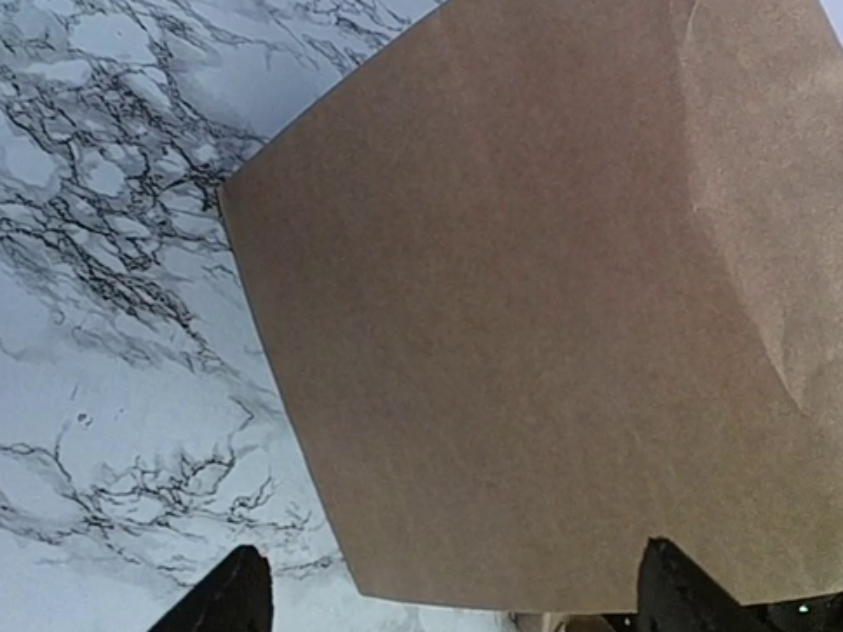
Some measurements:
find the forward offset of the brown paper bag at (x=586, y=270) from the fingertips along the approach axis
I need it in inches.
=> 4.6 inches
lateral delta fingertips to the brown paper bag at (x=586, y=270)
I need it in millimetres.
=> 46 millimetres right
